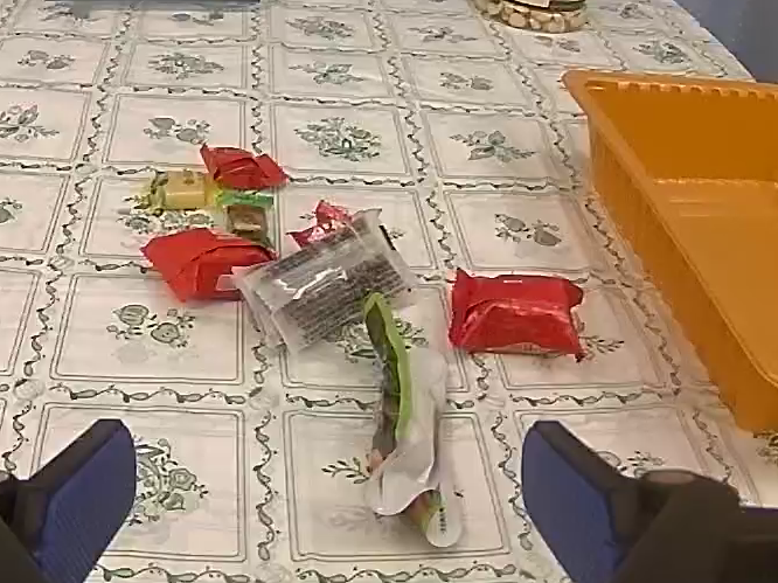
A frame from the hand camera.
### What's the distance to the red foil candy near (234, 167) from the camera position? Report lengths in centimeters. Answer in a sentence.
The depth is 48.3 centimeters.

### What's the length of the vector from the orange plastic tray near (765, 215) to the red foil candy near (234, 167)? Report lengths in centimeters. Answer in a sentence.
The distance is about 34.7 centimeters.

### which is nearer, the red packet near (526, 314) or the orange plastic tray
Answer in a sentence.
The closer one is the red packet.

### Measure the width of the red packet near (526, 314) from the image. Report lengths in centimeters. Tell me briefly.
Just about 3.6 centimeters.

### What size is the red packet near (526, 314) along its longest edge? Report lengths in centimeters. Tell me briefly.
Roughly 5.6 centimeters.

